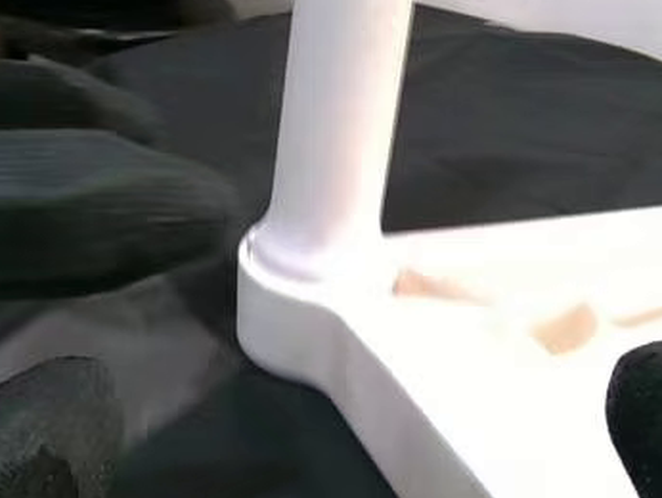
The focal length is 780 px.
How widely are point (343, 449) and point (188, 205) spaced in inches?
4.20

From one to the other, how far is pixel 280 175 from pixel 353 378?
0.064 m

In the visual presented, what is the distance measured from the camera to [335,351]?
23.0 centimetres

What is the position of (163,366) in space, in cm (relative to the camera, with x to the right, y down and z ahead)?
(-5.1, 3.6, 23.2)

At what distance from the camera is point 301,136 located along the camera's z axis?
0.221 metres

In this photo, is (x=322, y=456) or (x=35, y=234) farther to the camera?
(x=322, y=456)

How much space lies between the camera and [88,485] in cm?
8.1

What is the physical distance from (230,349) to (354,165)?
7.1 centimetres

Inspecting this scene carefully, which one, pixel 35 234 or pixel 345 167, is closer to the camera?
pixel 35 234

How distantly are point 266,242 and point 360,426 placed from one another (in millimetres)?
64

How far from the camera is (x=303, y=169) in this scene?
0.739ft

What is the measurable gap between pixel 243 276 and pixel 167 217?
0.111 m

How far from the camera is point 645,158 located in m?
0.450

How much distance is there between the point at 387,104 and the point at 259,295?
2.70 inches

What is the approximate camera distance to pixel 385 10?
204mm

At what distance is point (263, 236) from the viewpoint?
0.245 meters

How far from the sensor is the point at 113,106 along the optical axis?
19.4 cm

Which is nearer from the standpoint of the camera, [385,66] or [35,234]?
[35,234]

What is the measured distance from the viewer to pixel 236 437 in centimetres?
21.3

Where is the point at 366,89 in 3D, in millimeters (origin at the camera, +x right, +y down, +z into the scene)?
(9, -43, 212)

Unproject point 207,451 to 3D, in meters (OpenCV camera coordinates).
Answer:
(-0.033, 0.055, 0.206)
